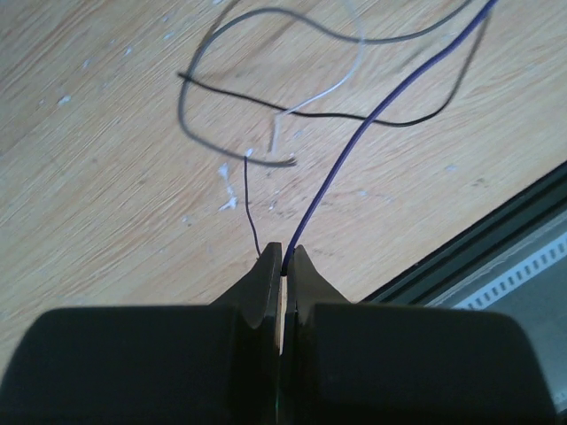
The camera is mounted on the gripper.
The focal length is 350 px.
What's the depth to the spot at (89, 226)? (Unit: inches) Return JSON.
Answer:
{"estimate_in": 10.4}
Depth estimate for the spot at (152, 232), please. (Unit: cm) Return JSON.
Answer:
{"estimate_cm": 27.9}
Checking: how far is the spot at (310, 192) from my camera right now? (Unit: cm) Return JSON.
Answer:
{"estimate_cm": 29.3}
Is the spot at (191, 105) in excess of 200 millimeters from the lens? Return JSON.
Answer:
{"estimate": true}
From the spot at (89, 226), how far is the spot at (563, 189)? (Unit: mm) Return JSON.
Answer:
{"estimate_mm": 448}
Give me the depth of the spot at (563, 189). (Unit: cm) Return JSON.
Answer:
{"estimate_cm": 35.4}
